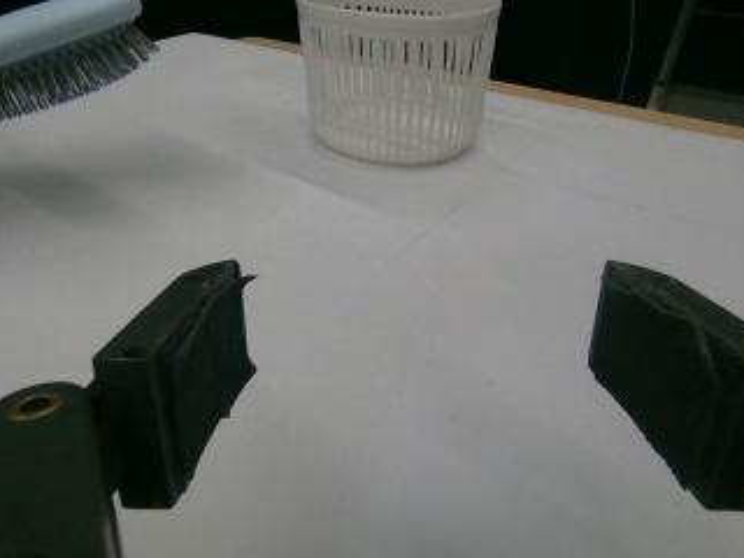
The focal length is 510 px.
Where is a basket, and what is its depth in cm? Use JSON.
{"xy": [398, 75], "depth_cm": 29.8}
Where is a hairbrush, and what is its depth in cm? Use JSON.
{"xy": [36, 59], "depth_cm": 25.1}
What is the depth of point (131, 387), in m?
0.066
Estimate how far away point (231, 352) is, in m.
0.090
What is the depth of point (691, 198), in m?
0.307
